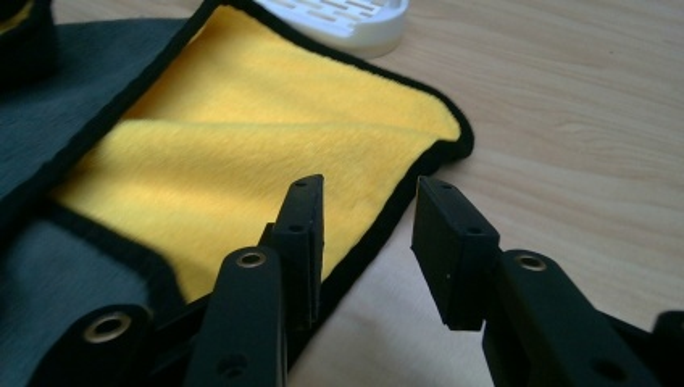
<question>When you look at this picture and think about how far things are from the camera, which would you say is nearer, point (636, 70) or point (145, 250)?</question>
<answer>Pretty sure it's point (145, 250).</answer>
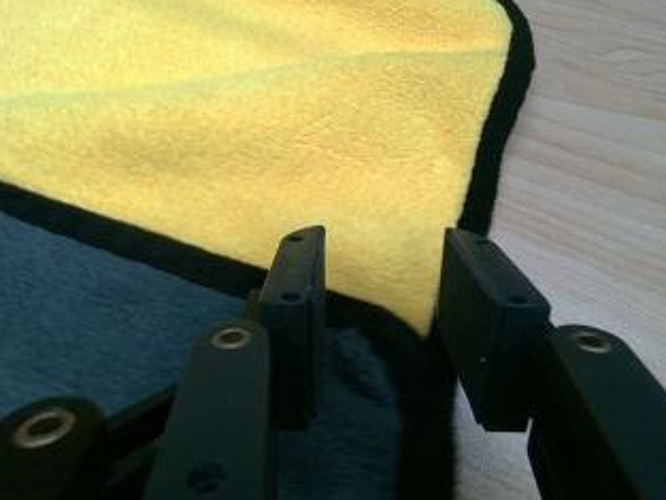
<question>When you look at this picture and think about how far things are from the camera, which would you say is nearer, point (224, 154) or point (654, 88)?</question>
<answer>Pretty sure it's point (224, 154).</answer>
